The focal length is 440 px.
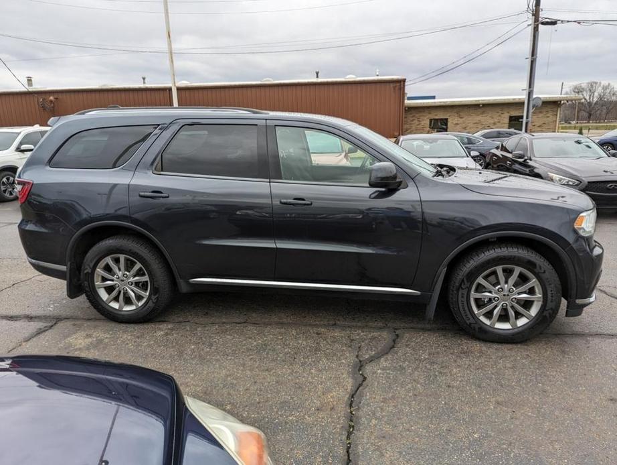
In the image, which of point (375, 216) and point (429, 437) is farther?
point (375, 216)

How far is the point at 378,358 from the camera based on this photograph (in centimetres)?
329

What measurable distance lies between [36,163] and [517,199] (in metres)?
4.03

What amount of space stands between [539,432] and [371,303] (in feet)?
6.53

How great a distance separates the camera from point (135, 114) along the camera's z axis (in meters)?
3.88

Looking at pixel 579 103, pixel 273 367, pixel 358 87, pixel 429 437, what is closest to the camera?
pixel 429 437

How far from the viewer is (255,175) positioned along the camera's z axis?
3588 mm

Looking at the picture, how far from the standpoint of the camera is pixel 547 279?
10.9 ft

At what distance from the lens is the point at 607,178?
7457mm

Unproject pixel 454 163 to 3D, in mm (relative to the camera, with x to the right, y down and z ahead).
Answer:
(2959, -1402, 8914)

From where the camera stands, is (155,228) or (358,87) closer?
(155,228)

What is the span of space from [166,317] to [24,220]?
60.4 inches

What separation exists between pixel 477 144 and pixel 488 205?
15169 mm

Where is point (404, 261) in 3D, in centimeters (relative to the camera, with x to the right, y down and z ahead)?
(75, 23, 343)

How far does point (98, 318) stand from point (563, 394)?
380 cm

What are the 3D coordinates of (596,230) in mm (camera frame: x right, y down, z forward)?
(4783, -28, 7312)

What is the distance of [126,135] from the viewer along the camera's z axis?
383cm

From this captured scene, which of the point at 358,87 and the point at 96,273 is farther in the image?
the point at 358,87

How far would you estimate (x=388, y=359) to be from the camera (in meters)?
3.28

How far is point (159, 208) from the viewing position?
362 cm

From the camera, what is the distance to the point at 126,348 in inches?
138

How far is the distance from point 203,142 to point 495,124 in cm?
2768

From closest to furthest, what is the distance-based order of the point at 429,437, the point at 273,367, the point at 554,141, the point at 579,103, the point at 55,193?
the point at 429,437 < the point at 273,367 < the point at 55,193 < the point at 554,141 < the point at 579,103
